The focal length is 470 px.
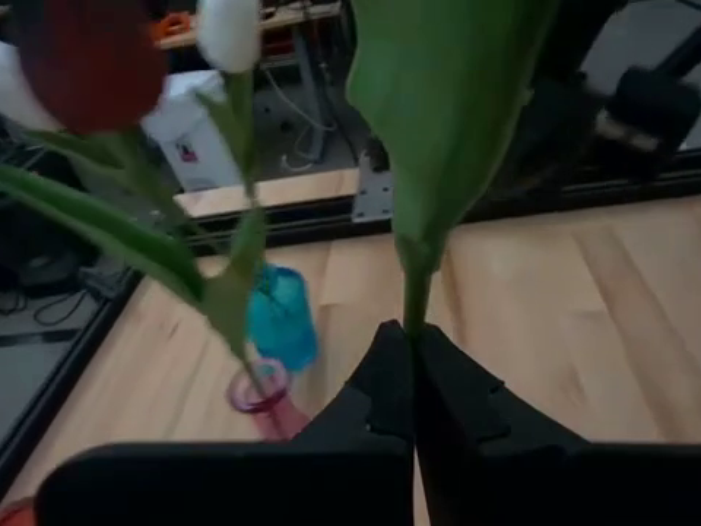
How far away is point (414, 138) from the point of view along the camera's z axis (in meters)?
0.084

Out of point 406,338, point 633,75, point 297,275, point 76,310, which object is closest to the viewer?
point 406,338

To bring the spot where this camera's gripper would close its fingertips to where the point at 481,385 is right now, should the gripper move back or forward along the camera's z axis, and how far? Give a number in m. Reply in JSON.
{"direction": "back", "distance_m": 0.035}

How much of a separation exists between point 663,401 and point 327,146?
2.656m

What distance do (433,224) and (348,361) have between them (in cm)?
36.1

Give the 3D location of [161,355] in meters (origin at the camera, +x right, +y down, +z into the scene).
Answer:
(-0.195, 0.096, 0.496)

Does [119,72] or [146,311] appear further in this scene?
[146,311]

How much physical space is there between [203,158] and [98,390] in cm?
206.5

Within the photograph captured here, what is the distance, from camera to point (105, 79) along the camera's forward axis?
116 millimetres

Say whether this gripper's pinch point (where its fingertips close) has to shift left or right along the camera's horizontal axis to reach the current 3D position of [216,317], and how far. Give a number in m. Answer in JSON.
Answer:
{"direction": "left", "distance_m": 0.067}

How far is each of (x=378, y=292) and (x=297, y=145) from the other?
255.1 centimetres

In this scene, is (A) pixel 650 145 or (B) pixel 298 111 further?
(B) pixel 298 111

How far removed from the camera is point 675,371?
354mm

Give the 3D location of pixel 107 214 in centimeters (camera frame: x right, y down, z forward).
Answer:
(-8.4, -1.7, 16.7)

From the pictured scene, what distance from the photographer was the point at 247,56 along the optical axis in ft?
0.761

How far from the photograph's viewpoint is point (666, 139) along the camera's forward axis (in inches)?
8.74

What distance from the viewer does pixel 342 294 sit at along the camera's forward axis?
51.0cm

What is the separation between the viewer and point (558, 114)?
0.231 m

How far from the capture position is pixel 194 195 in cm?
75.6

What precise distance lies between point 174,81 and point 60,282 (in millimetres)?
1060

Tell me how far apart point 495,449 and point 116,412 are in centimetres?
47.3

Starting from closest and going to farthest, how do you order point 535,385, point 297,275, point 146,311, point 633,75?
point 633,75 < point 535,385 < point 297,275 < point 146,311

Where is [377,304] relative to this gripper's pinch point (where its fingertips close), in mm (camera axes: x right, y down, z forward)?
(13, 23, 377)

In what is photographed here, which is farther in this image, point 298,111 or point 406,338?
point 298,111

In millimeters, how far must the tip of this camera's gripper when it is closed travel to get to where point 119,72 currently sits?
98

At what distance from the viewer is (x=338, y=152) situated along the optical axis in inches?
109.20

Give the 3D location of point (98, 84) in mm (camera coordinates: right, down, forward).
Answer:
(-60, -43, 116)
